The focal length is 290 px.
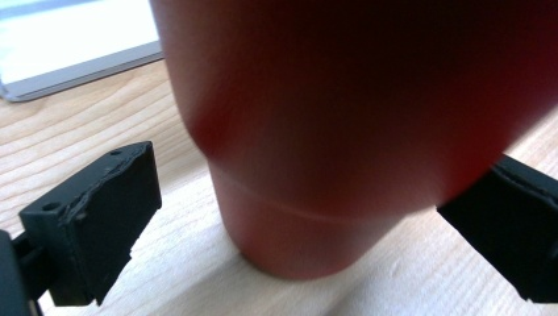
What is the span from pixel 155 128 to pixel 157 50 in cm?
6.5

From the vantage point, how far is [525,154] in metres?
0.195

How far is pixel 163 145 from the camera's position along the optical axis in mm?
165

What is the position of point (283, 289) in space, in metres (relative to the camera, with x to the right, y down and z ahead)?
(0.002, 0.058, 0.126)

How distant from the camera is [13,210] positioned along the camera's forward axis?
13.6 centimetres

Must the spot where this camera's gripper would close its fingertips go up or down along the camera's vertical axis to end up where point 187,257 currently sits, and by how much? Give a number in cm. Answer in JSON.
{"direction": "down", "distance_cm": 4.4}

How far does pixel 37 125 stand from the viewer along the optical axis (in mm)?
164

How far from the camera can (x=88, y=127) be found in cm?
16.6

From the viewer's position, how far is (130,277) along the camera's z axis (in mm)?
124

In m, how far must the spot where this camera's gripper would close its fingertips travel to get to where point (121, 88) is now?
0.141

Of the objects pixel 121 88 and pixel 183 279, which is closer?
pixel 183 279

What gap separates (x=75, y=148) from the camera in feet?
0.518

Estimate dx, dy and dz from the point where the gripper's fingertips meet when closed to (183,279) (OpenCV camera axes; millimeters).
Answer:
(-52, 52, 14)

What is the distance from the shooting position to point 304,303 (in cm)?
12.4

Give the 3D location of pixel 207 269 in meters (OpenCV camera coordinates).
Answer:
(-0.032, 0.050, 0.128)

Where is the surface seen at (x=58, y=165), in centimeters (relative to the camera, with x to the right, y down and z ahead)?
(-11.8, 0.4, 15.1)

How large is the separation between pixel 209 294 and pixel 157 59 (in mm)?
164

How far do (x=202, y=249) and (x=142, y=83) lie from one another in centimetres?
11.9

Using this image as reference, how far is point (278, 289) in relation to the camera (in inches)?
4.97

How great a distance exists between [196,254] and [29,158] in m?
0.107

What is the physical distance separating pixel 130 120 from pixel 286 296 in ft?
0.433
